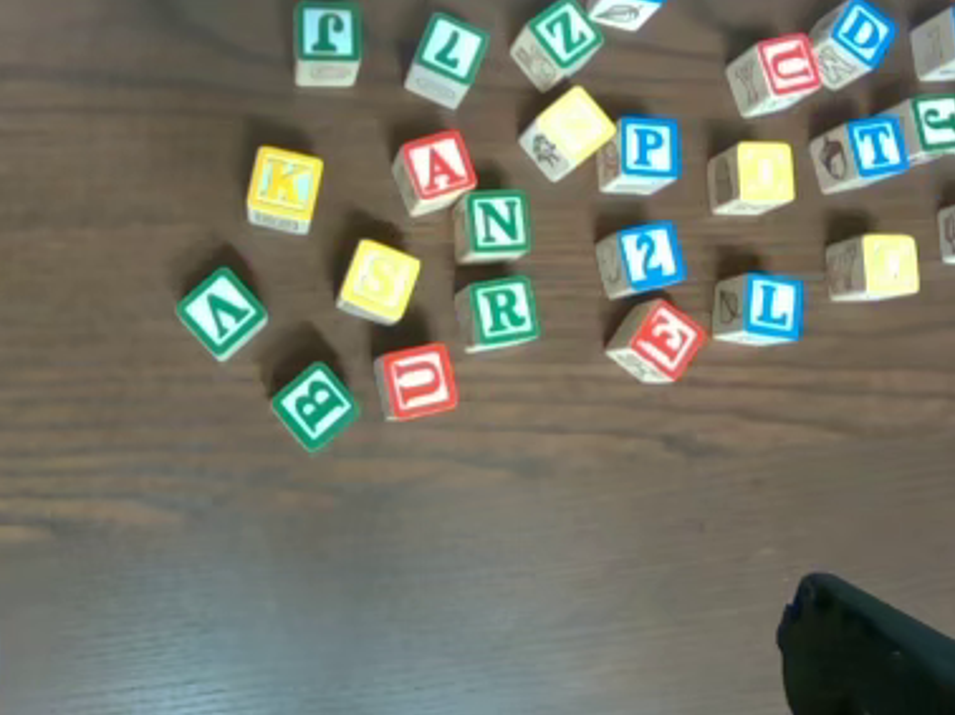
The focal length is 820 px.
Measured along the approach axis, the fingertips are short of the wooden block at (286,175) by 29.9 cm.
In the photo, the wooden block at (286,175) is found to the left of the gripper.
The straight-line distance between the gripper tips and the cube at (382,276) is 28.9 cm.
